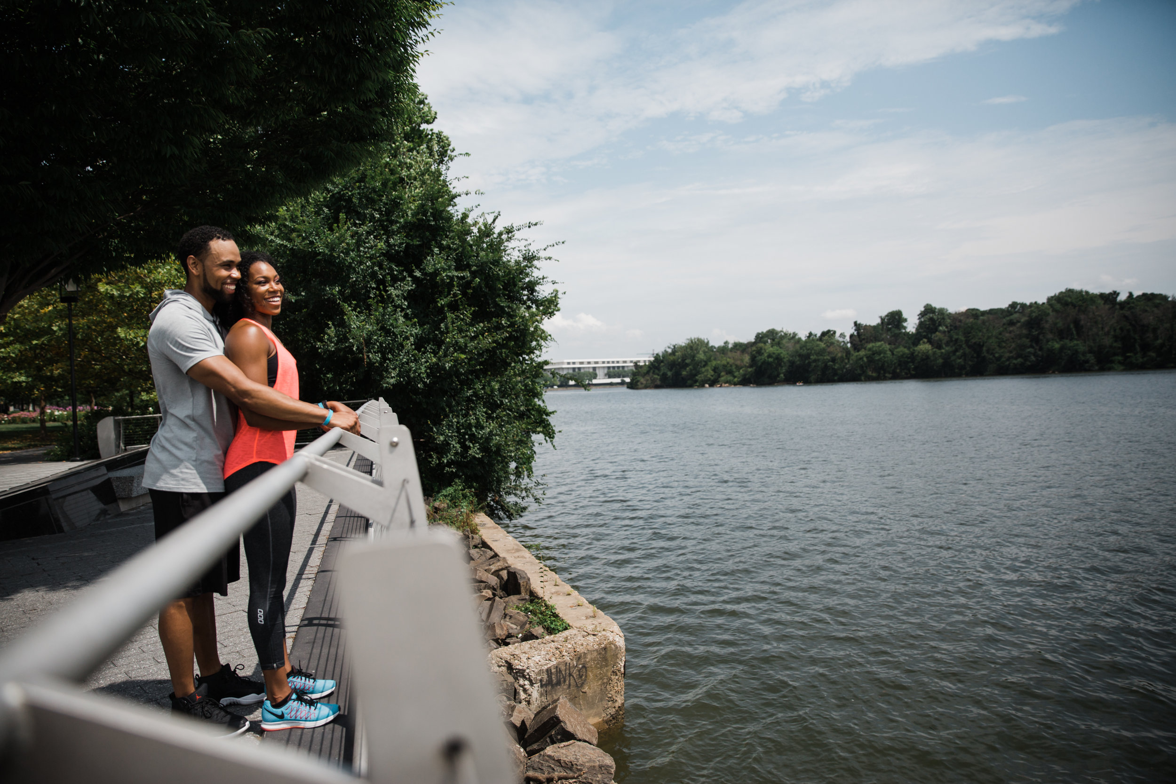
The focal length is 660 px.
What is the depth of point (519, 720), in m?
5.117
